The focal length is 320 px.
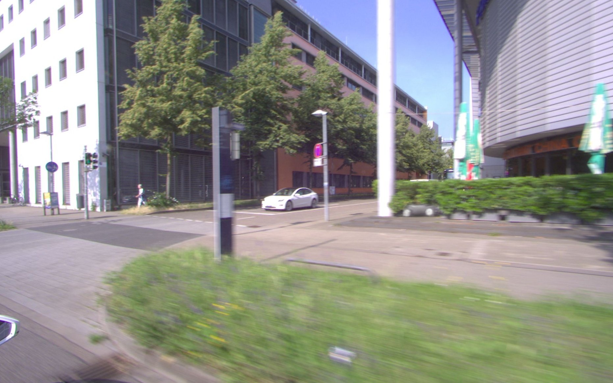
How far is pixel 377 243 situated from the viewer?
26.4 ft

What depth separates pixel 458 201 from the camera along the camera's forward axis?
33.4ft

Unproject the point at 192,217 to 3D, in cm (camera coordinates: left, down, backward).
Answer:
(566, 125, -1601)

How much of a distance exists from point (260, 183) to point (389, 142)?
54.9ft

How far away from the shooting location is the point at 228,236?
5.76 metres

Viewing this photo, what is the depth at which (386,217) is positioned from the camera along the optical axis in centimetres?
1186

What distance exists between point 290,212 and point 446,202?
10.2 m

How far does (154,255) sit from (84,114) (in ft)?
67.5

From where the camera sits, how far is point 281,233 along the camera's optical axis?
34.6 ft

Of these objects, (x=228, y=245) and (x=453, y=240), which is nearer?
(x=228, y=245)

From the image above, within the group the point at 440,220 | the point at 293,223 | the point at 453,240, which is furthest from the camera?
the point at 293,223

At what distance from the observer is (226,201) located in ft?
18.9

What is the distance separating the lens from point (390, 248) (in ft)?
24.6

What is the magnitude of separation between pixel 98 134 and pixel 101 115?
1160 millimetres

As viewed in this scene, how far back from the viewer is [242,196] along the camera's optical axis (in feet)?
99.4

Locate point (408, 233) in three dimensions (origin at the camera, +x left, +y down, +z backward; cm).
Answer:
(-305, 122, -968)

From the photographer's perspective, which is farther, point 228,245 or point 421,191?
point 421,191

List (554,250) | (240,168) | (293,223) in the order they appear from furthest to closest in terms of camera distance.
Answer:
1. (240,168)
2. (293,223)
3. (554,250)

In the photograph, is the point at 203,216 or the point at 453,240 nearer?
the point at 453,240

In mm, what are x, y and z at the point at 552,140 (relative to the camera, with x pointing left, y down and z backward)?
(-12585, -2485, -16584)

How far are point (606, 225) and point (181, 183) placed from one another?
24.0m

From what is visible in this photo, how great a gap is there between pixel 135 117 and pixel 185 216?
5.53 m

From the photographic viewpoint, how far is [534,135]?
15.9 meters
